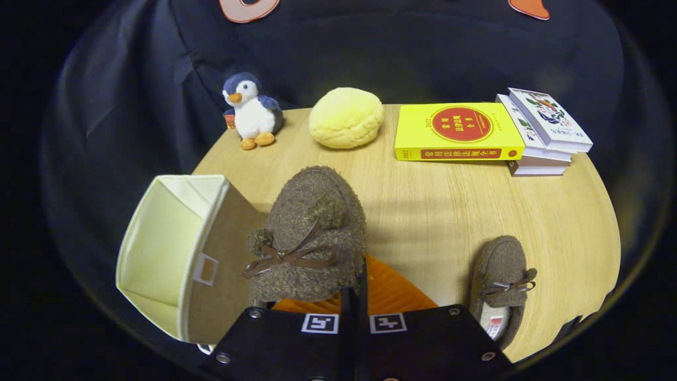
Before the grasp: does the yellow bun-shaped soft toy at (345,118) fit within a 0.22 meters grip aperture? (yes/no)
Yes.

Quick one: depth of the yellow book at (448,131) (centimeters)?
Approximately 40.0 centimeters.

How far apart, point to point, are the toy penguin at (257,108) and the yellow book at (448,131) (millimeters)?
Approximately 456 millimeters.

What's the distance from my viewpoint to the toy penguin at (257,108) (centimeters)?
Approximately 49.6 centimeters.

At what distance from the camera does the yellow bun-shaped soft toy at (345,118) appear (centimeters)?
Approximately 42.0 centimeters.

